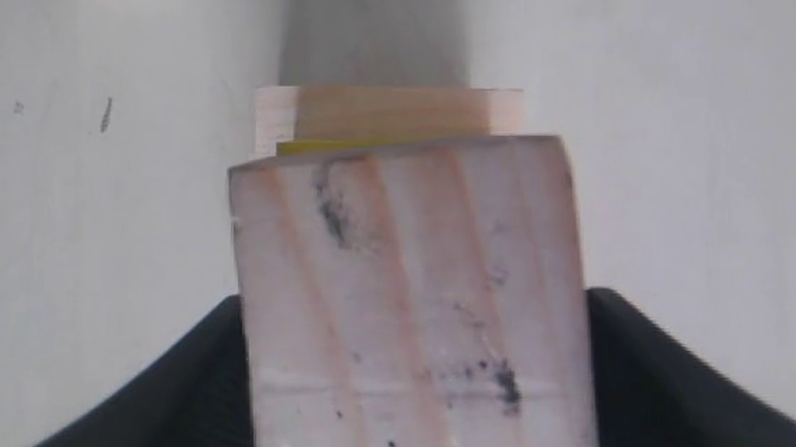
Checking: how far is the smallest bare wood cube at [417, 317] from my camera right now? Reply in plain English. 10.3 centimeters from the camera.
